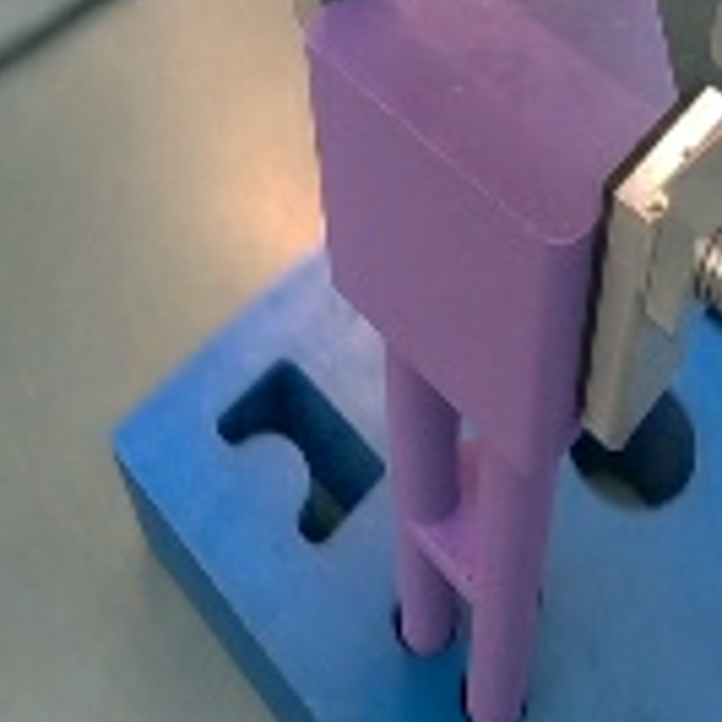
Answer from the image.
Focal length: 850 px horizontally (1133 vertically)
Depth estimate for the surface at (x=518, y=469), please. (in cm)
Approx. 13.9 cm
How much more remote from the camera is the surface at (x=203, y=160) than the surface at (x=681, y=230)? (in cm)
Approx. 29.5 cm
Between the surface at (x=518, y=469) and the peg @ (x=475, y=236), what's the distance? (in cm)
Approx. 3.3 cm
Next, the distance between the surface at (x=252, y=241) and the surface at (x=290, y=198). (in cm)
Approx. 2.5 cm
